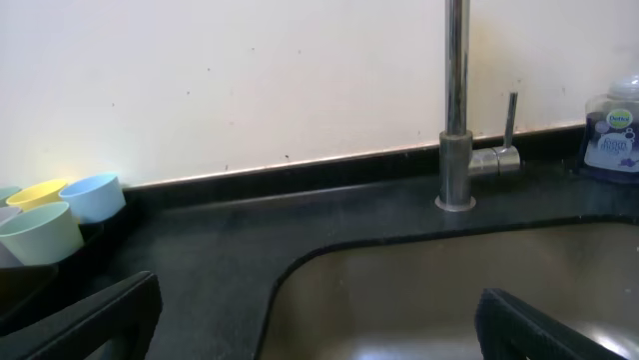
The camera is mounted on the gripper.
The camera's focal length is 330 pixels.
Report the distance the faucet at [464, 163] lies ahead of the fingertips along the gripper's heading. I need it in centimeters.
26.9
Exercise: find the lateral displacement from the fingertips to the sink basin at [375, 303]. I need it in centimeters. Positive means left.
-6.6
Tell me how much farther the gripper must advance to line up with the sink basin at [375, 303]. I need it in centimeters.
21.3
